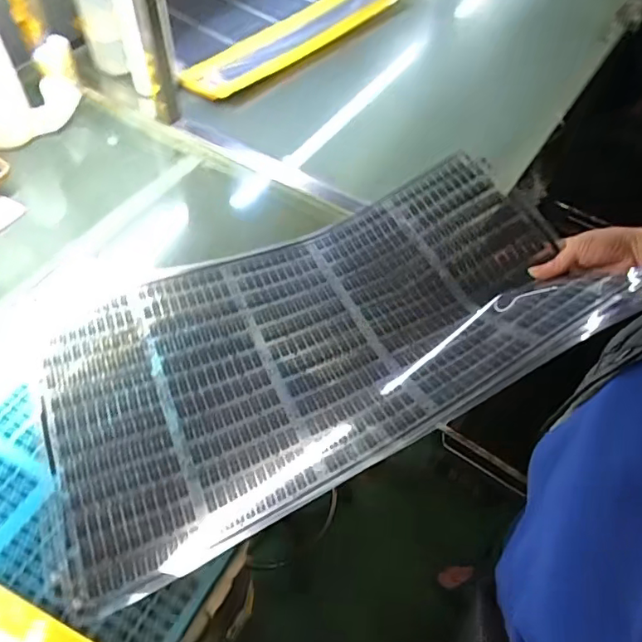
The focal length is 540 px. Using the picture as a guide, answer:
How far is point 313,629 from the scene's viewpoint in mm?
1118

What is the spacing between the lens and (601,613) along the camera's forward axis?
21.7 centimetres

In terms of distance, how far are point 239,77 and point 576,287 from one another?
0.71 m

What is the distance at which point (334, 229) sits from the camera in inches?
29.27

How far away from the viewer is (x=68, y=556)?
0.48 meters

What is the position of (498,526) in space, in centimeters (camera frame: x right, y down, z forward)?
(42.5, 49.3, 125.2)

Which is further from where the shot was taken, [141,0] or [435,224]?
[141,0]

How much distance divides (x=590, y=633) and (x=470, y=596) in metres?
1.11

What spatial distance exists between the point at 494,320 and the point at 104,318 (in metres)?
0.45

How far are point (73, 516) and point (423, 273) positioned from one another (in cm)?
46.1

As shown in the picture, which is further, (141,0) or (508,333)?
(141,0)

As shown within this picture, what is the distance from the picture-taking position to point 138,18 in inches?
32.16

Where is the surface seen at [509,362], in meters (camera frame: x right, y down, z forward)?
(0.176, 0.039, 0.498)

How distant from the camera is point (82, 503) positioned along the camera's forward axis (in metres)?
0.51

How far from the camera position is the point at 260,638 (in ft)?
3.54

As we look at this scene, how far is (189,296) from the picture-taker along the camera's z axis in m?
0.67

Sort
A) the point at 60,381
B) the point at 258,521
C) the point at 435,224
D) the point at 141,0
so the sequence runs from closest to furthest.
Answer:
the point at 258,521, the point at 60,381, the point at 435,224, the point at 141,0

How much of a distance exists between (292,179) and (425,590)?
0.95m

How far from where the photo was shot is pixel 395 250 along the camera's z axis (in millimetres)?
697

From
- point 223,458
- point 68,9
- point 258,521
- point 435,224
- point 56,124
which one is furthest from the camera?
point 68,9

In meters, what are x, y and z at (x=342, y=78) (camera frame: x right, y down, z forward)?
(0.047, -0.519, 1.199)

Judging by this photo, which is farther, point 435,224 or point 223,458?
point 435,224
